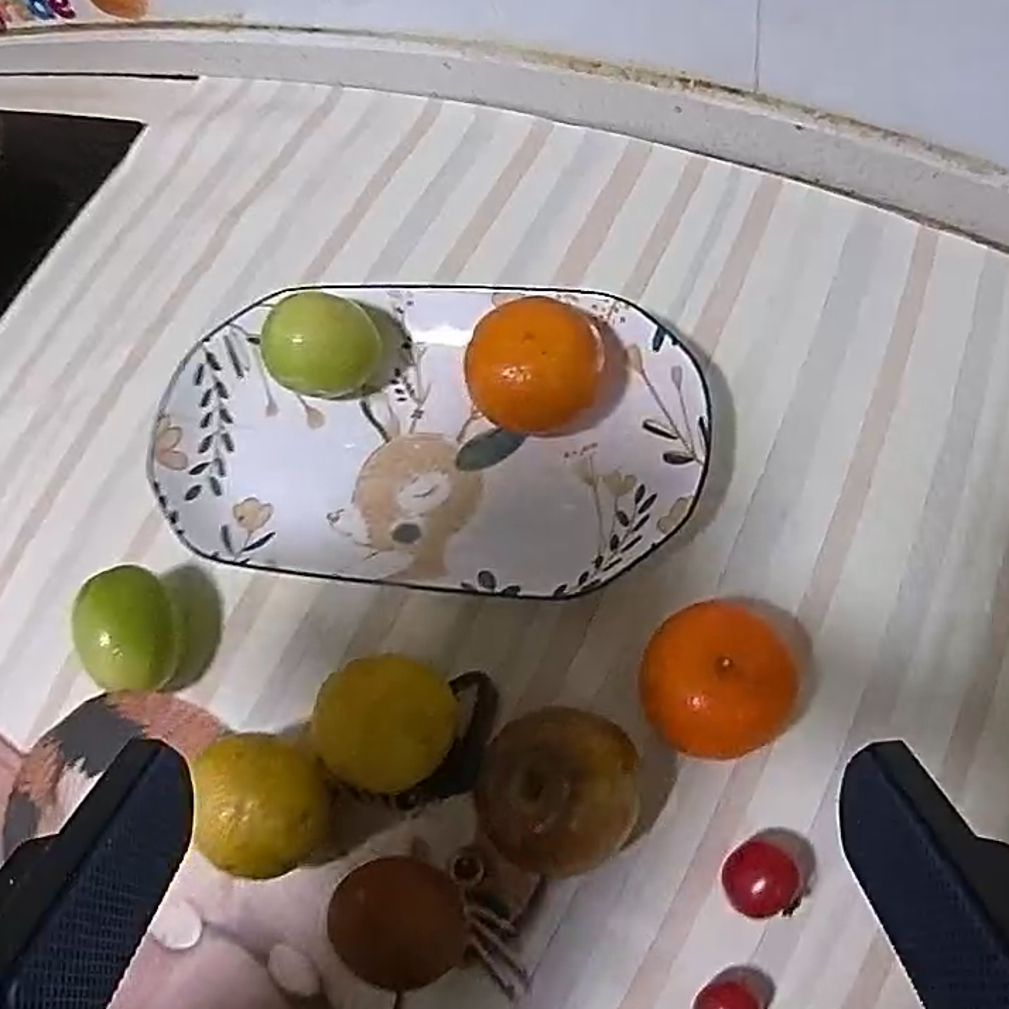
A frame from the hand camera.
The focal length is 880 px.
<question>To have a horizontal scan of the image reach the brownish mottled fruit @ [396, 923] before the orange @ [718, 681], should it begin at the left or right edge?
[a] right
[b] left</question>
<answer>[b] left</answer>
<question>If a laser pointer held at the orange @ [718, 681] put its dot on the brownish mottled fruit @ [396, 923], in which direction across the image was it shining, left or right?
[a] right
[b] left</question>
<answer>[b] left</answer>
